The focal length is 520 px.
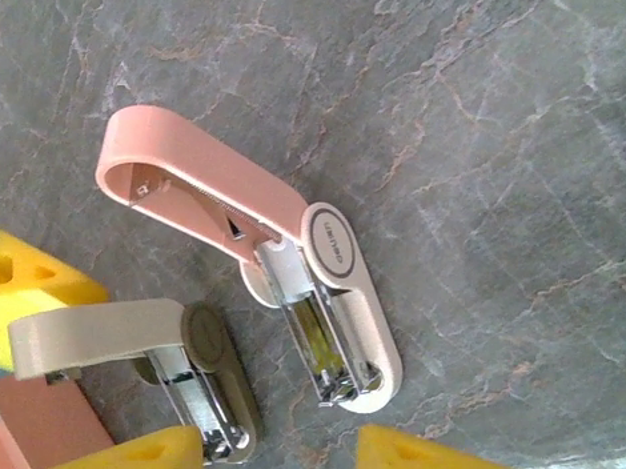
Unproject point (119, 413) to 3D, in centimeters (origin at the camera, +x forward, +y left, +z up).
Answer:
(24.9, 9.6, -8.9)

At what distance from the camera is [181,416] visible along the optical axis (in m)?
0.188

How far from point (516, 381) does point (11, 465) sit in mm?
331

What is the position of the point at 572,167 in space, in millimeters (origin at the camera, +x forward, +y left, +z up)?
(129, -62, 16)

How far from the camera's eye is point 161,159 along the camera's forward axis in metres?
0.112

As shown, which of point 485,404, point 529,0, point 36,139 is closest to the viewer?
point 529,0

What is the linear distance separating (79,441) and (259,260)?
160 mm

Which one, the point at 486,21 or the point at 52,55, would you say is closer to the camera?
the point at 486,21

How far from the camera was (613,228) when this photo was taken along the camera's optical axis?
0.416 feet

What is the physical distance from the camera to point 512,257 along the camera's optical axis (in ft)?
0.459

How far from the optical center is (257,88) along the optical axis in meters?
0.173

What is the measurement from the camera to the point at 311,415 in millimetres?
185

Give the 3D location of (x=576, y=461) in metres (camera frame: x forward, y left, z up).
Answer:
(0.140, -0.070, -0.060)

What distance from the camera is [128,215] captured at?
0.220 meters

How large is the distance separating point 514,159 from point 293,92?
70 mm

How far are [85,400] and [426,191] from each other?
21.2cm

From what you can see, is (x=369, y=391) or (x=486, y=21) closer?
(x=486, y=21)

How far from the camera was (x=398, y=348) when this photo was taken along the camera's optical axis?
16.2 cm

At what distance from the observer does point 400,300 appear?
159mm

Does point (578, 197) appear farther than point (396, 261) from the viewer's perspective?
No

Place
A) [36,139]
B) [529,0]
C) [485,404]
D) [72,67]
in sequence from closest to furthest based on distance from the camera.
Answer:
[529,0] < [485,404] < [72,67] < [36,139]

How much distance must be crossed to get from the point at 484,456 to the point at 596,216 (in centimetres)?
7.5
